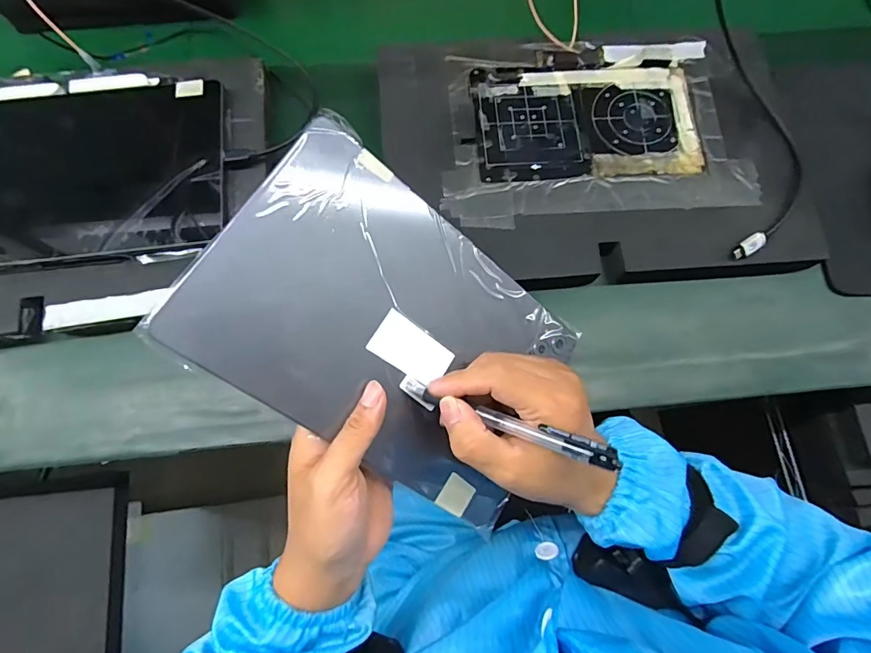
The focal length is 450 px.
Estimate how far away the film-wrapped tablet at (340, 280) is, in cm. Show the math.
Edges: (191, 263), (495, 520)
Physical span ~ 27.0 cm
Apparent span = sqrt((495 - 191)**2 + (520 - 263)**2) = 398 px
Depth = focal length * physical span / apparent span = 450 * 27.0 / 398 = 30.5 cm
